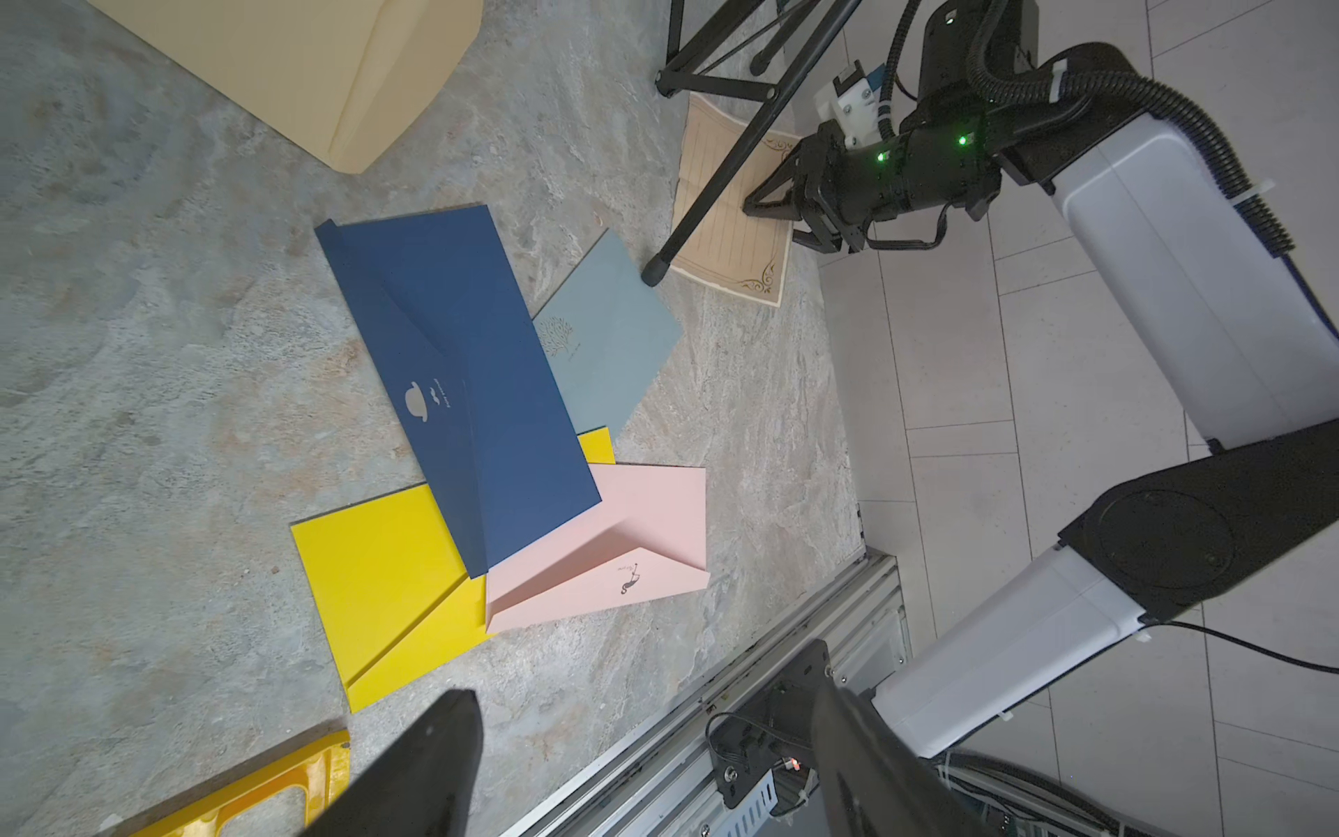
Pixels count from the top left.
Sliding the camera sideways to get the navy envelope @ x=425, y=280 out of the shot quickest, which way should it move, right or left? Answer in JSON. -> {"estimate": "right"}
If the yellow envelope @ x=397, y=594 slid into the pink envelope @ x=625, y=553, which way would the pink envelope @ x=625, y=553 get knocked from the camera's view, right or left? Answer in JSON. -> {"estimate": "right"}
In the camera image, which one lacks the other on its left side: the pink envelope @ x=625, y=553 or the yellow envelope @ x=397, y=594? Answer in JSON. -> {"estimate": "the yellow envelope"}
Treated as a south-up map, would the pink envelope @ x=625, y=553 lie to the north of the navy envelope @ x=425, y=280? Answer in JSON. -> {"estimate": "yes"}
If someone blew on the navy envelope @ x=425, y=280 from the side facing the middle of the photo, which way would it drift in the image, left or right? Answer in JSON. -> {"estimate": "left"}
